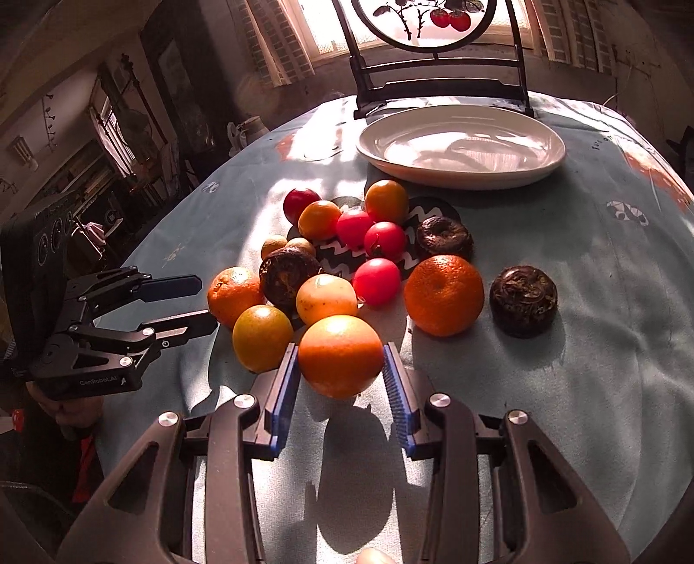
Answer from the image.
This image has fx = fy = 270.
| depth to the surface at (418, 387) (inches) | 3 |
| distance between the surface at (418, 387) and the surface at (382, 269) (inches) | 4 |
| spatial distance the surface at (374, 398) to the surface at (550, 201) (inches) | 9 |
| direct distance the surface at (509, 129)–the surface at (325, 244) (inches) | 12 |
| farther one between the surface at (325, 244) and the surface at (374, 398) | surface at (325, 244) |
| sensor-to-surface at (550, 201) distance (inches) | 7 |
